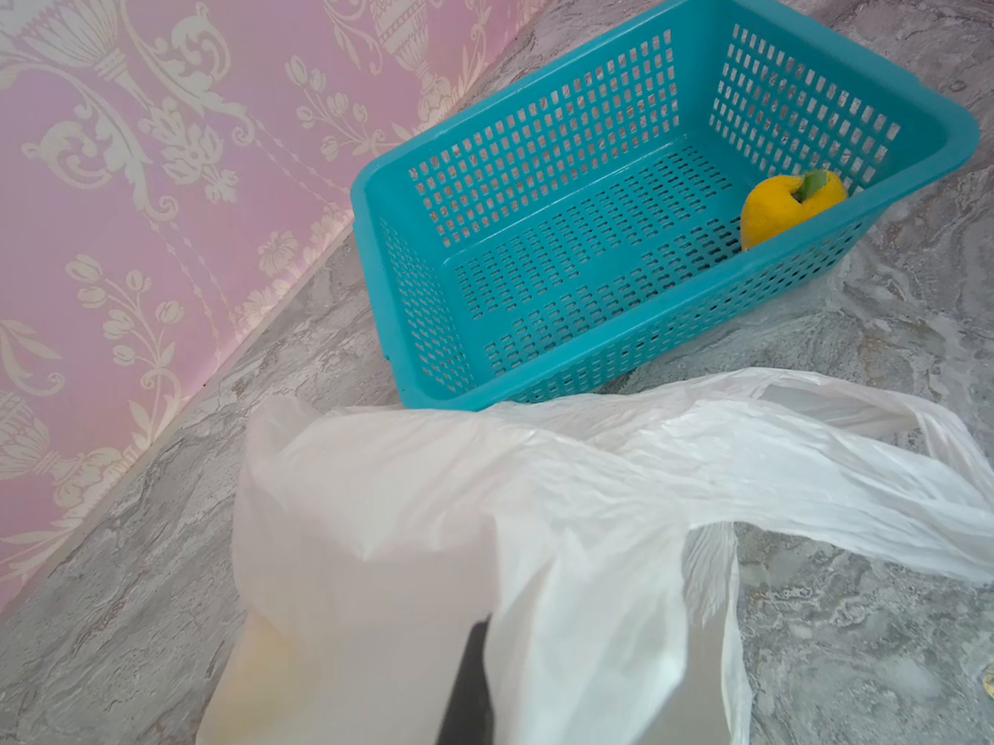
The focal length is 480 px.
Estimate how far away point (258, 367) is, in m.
0.491
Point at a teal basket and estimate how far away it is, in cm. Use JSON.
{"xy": [549, 230], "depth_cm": 45.9}
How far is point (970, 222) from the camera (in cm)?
34.4
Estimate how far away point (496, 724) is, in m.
0.069
